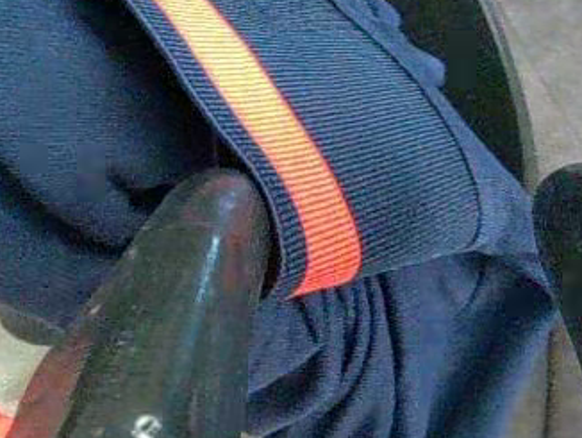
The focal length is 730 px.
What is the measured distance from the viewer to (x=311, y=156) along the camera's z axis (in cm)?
11.8

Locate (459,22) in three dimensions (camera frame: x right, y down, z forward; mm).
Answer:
(90, -105, 385)

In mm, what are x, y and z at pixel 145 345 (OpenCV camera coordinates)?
(-13, 11, 63)

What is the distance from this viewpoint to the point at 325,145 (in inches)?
4.72

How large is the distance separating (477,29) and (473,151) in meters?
0.28

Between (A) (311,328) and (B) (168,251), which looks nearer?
(B) (168,251)

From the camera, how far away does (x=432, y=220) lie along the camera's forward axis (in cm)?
12.1

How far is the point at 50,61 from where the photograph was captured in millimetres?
106

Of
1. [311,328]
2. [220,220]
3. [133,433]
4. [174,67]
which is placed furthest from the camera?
[311,328]

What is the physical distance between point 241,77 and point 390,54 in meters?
0.04

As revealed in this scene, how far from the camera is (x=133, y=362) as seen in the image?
0.201ft

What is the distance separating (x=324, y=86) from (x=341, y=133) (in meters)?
0.01

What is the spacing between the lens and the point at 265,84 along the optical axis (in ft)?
0.40

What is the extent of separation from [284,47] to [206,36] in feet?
0.06

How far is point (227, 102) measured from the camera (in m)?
0.12

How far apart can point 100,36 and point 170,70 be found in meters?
0.01

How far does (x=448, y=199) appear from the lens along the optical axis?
0.401 ft

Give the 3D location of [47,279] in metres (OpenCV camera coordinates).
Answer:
(-0.036, 0.009, 0.106)

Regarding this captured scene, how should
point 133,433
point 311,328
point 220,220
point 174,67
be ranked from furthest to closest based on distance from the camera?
point 311,328 → point 174,67 → point 220,220 → point 133,433

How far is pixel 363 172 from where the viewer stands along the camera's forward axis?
0.397ft

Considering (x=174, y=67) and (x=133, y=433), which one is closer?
(x=133, y=433)

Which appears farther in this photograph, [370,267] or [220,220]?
[370,267]
